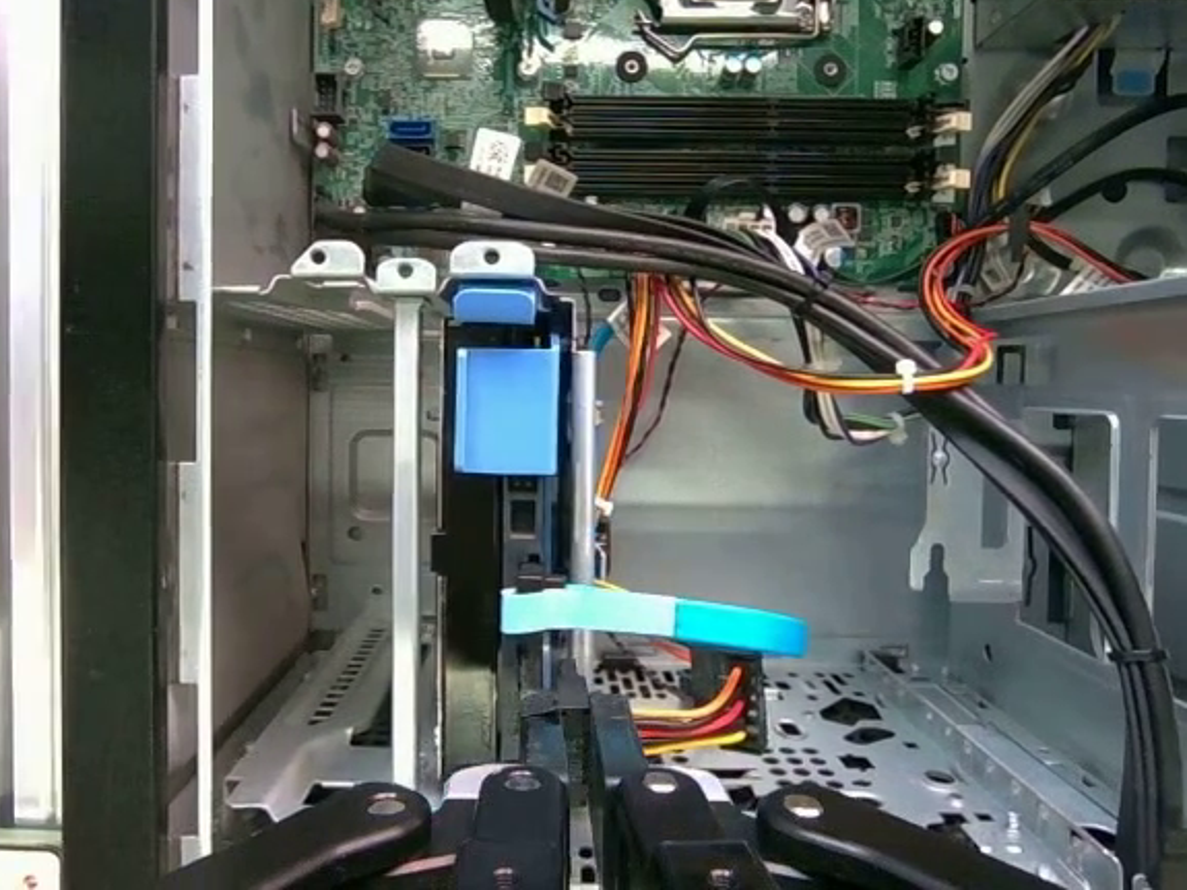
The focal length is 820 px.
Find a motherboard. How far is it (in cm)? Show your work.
Location: (653, 52)
Opposite edges: (315, 84), (963, 91)
Size in pixels = √((963 − 315)² + (91 − 84)²) = 648 px
Real size ≈ 24.3 cm
Distance = focal length × real size ÷ size in pixels = 820 × 24.3 ÷ 648 = 30.8 cm
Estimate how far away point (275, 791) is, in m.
0.180
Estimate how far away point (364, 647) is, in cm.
28.6
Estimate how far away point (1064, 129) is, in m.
0.311
